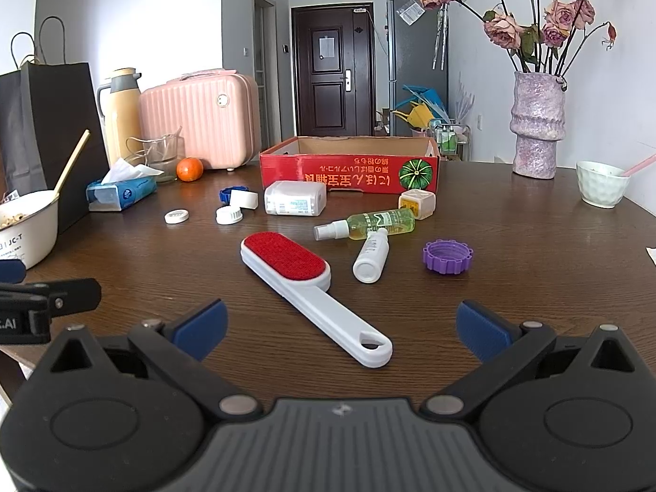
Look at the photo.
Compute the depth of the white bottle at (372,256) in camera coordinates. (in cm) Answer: approximately 34.7 cm
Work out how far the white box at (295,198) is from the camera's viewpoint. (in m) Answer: approximately 0.509 m
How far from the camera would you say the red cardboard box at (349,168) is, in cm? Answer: approximately 60.3 cm
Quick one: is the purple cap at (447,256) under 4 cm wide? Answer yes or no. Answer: no
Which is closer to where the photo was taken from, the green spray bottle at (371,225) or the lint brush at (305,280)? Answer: the lint brush
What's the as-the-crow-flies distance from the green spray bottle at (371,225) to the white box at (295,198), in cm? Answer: approximately 13.6 cm
